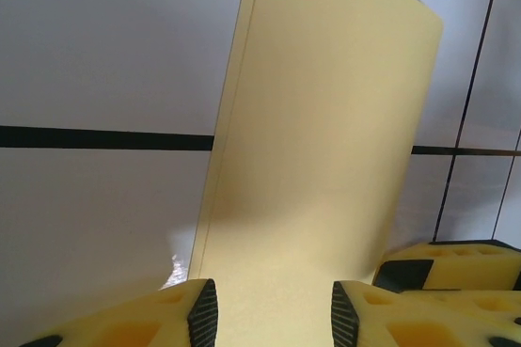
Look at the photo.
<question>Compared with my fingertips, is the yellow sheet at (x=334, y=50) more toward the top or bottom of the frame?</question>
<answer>The yellow sheet at (x=334, y=50) is nearer the top of the frame than the fingertips.</answer>
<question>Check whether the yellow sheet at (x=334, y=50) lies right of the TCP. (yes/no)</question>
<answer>yes</answer>
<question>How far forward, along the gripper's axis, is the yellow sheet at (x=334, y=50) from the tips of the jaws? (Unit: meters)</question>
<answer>Ignoring sideways offset, the yellow sheet at (x=334, y=50) is ahead of the fingertips along the gripper's pointing direction by 0.052 meters.</answer>
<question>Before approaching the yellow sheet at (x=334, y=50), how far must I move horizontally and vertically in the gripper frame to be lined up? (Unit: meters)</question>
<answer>The sideways and vertical offset from the gripper's axis to the yellow sheet at (x=334, y=50) is 0.019 meters right and 0.051 meters up.</answer>
